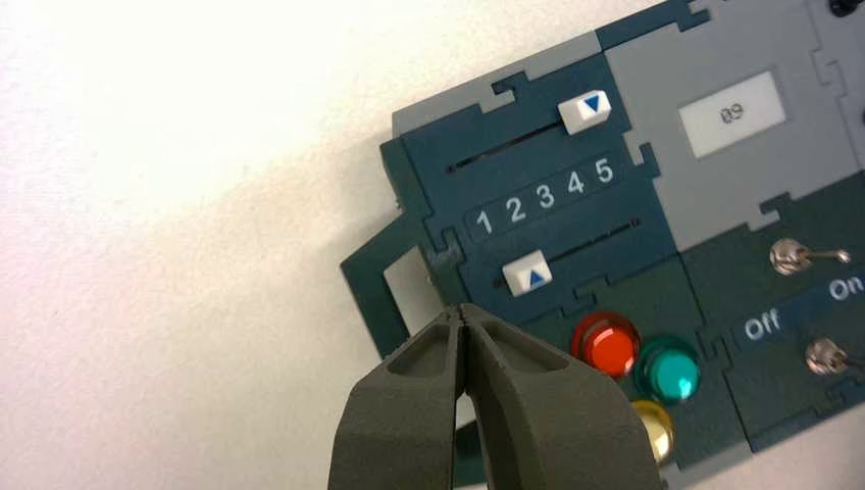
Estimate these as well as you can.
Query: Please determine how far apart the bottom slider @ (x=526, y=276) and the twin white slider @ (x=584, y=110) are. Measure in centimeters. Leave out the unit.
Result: 7.3
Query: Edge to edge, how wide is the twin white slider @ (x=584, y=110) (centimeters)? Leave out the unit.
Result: 1.4
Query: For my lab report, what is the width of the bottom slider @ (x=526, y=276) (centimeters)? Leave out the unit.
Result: 1.9
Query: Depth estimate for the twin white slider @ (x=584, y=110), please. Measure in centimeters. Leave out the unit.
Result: 18.4
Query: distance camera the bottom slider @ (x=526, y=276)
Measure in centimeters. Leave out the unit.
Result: 18.7
